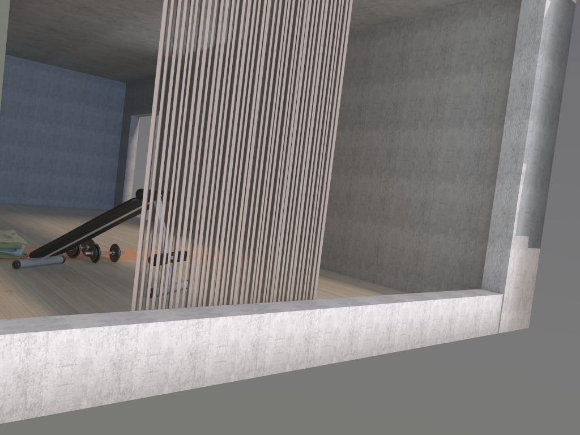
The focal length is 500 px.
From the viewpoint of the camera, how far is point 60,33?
737cm

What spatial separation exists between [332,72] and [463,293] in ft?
6.40

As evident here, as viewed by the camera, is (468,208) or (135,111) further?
(135,111)

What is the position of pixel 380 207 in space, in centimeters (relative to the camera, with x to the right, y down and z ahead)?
(95, -11, 529)

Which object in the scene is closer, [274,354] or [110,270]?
[274,354]

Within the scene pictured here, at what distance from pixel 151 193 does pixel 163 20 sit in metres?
0.74

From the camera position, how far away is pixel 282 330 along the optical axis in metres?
2.48

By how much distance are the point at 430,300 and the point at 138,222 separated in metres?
6.73

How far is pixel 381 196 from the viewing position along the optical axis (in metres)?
5.29

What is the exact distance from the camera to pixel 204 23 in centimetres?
612

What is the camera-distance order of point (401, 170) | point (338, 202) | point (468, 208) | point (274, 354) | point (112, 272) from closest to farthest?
point (274, 354)
point (112, 272)
point (468, 208)
point (401, 170)
point (338, 202)

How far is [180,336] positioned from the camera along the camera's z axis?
83.4 inches

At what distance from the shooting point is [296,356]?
2.56m

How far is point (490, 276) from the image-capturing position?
13.1 feet

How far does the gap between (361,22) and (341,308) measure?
3.80 m

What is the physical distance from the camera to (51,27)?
7.12 m

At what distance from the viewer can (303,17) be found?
2.61 meters

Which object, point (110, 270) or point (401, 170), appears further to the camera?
point (401, 170)

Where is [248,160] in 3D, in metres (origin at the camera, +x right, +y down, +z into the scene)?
(-0.21, -0.28, 2.48)

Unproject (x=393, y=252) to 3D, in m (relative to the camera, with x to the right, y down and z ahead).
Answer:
(1.06, 0.36, 5.13)

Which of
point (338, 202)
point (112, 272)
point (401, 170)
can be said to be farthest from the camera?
point (338, 202)

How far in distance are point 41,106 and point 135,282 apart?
9.07 metres

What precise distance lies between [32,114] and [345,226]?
7272 mm
